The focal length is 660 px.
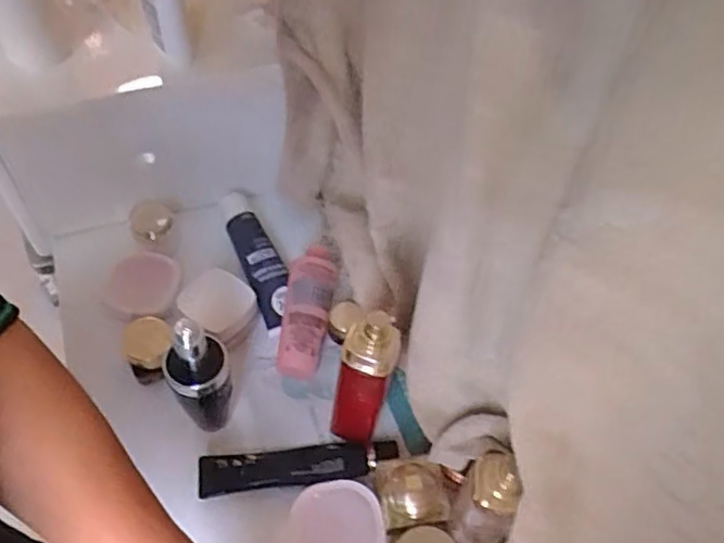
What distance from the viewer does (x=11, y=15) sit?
552mm

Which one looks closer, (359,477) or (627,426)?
(627,426)

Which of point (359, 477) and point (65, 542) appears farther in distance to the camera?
point (359, 477)

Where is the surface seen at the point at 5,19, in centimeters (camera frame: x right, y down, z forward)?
(-28.7, -20.0, 55.5)

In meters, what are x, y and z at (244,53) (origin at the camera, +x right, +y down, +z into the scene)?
(-0.103, -0.185, 0.603)

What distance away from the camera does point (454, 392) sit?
18.98 inches

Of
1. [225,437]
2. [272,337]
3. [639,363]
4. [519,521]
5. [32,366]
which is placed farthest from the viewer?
[272,337]

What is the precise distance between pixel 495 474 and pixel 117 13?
51.7 cm

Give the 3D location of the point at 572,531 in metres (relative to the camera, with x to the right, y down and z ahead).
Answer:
(0.123, 0.152, 0.373)

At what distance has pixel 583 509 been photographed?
359 mm

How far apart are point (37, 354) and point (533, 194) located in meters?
0.263

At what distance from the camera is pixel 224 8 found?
0.625 m

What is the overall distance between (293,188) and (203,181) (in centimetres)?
10.8

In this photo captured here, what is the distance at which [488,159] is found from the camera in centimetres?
35.4

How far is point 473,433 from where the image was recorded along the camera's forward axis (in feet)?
1.512

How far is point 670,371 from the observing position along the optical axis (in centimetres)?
27.9

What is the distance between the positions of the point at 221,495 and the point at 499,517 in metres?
0.218

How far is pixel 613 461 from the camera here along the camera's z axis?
1.085 ft

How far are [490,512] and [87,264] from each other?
0.490 meters

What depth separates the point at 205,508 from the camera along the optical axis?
0.491 metres

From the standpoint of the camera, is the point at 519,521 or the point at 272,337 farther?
the point at 272,337

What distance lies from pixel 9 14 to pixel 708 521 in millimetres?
599

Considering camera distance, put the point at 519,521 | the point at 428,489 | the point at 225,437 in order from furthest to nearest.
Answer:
1. the point at 225,437
2. the point at 428,489
3. the point at 519,521
